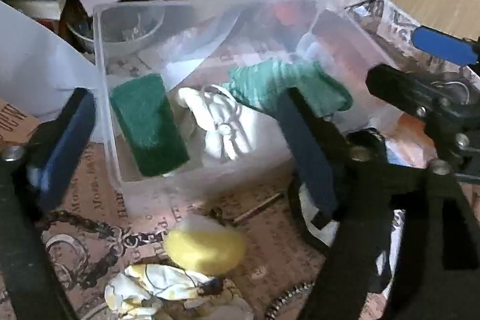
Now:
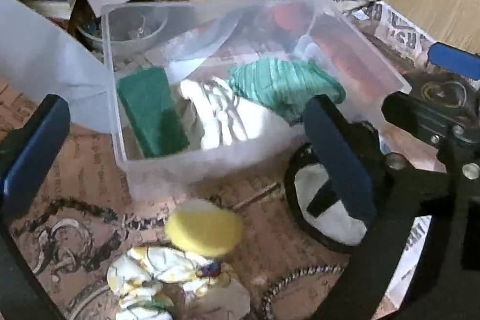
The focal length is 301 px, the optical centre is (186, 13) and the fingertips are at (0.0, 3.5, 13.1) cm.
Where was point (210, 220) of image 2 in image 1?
[211, 234]
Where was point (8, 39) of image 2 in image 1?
out of view
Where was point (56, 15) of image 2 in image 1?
[45, 16]
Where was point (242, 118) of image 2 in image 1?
[245, 127]
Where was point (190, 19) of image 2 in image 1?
[188, 18]
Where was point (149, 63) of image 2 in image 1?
[145, 64]
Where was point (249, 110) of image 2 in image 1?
[252, 119]
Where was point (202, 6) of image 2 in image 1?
[201, 4]
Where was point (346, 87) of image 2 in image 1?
[351, 90]
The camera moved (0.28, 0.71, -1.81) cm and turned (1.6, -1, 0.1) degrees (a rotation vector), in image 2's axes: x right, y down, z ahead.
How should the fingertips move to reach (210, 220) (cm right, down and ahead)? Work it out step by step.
Same point in image 1: (211, 234)
Lens distortion: too large to triangulate
Depth by eye ≈ 14.9 cm
Right of the camera ≈ 1.4 cm
Down from the camera ≈ 12.4 cm
Offset = (right, down, depth) - fingertips = (1.4, 12.4, 14.9) - (0.0, 3.5, 13.1) = (1.4, 8.9, 1.8) cm
If I closed now, would that point be between the fingertips? no
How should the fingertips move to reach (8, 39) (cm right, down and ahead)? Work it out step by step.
Same point in image 1: out of view, so can't triangulate
Depth by eye ≈ 21.3 cm
Right of the camera ≈ -14.5 cm
Down from the camera ≈ 2.1 cm
Offset = (right, down, depth) - fingertips = (-14.5, 2.1, 21.3) - (0.0, 3.5, 13.1) = (-14.5, -1.4, 8.2) cm
If I closed now, would that point be between the fingertips? no
